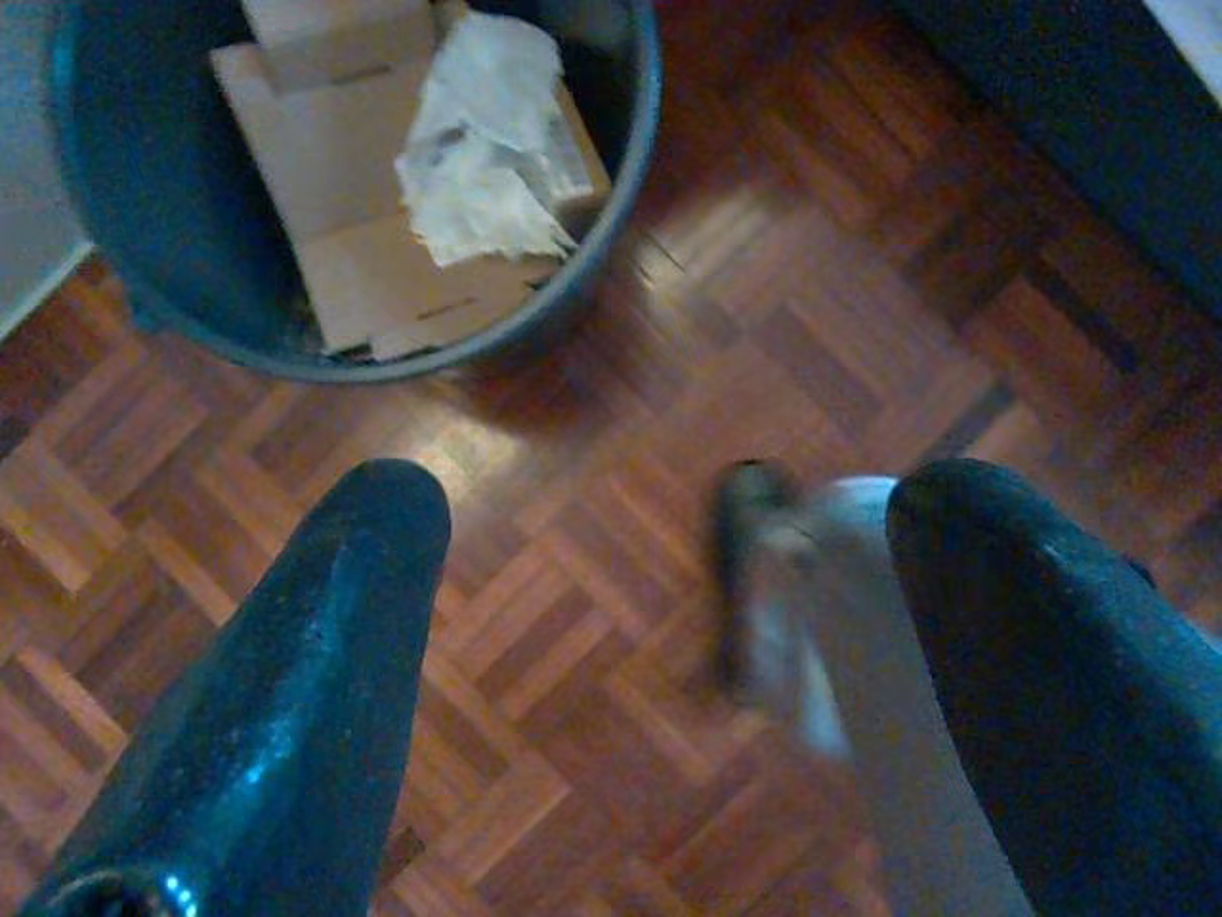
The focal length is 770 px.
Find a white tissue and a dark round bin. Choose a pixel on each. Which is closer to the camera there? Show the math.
White tissue: pixel (489, 109), depth ≈ 46.6 cm
Dark round bin: pixel (117, 109), depth ≈ 39.6 cm
Comparison: 39.6 < 46.6
Closer: dark round bin
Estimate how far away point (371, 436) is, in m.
0.633
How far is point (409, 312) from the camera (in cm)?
50.3
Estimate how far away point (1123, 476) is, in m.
0.610
